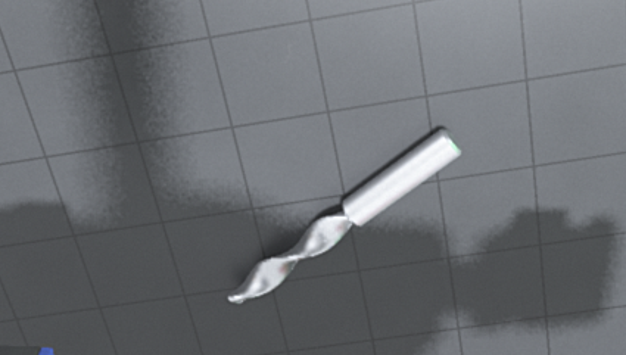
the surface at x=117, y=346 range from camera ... 24.8 centimeters
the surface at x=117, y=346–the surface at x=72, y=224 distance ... 4.1 centimeters
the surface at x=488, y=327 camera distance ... 24.4 centimeters
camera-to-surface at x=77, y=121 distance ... 21.2 centimeters
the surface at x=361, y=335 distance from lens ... 24.5 centimeters
